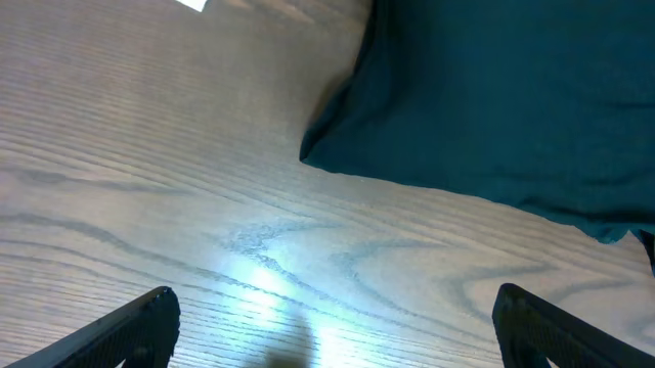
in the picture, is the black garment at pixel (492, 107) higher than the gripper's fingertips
Yes.
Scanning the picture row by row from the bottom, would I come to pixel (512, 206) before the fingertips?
No.
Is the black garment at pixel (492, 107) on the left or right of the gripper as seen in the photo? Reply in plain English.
Right for the black garment.
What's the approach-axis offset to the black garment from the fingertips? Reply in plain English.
24.9 cm more.
